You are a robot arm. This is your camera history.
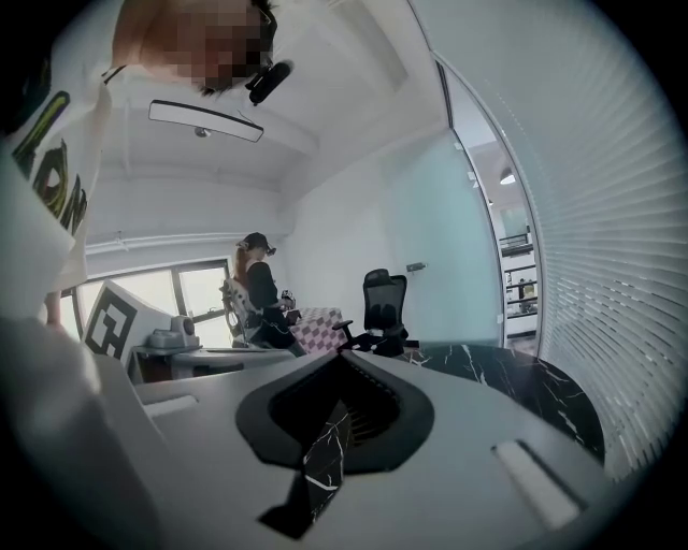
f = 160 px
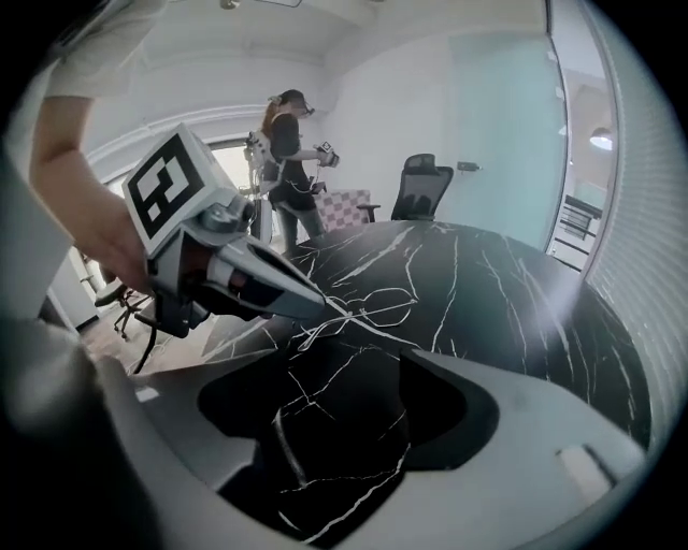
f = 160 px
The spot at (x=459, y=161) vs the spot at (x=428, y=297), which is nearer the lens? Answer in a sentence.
The spot at (x=428, y=297) is closest.
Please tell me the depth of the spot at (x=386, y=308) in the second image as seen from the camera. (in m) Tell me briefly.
Depth: 0.21 meters.
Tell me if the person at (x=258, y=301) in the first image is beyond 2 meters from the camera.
No.
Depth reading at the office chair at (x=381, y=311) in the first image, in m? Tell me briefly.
1.56 meters or so.
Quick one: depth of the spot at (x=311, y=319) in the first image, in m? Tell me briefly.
About 1.47 meters.
